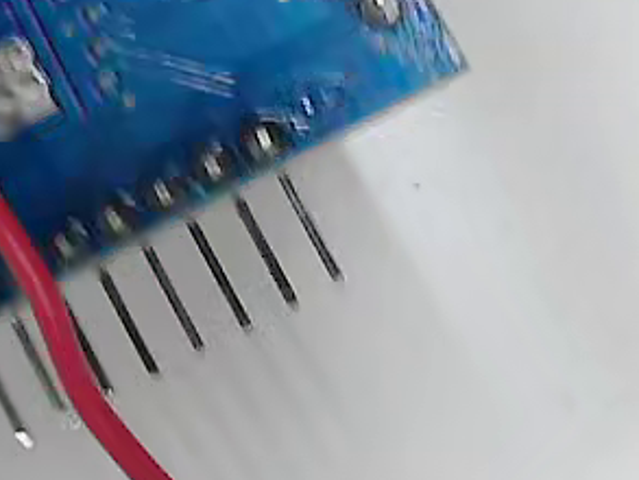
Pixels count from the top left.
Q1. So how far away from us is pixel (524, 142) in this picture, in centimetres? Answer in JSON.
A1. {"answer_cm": 22.7}

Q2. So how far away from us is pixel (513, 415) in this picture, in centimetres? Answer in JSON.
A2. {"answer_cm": 22.9}

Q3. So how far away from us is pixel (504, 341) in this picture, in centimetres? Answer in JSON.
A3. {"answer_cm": 22.8}

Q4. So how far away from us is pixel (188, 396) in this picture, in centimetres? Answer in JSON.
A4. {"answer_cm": 23.0}

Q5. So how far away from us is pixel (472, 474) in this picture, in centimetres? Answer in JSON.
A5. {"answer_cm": 22.9}

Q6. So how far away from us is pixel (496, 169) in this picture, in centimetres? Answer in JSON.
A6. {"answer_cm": 22.7}

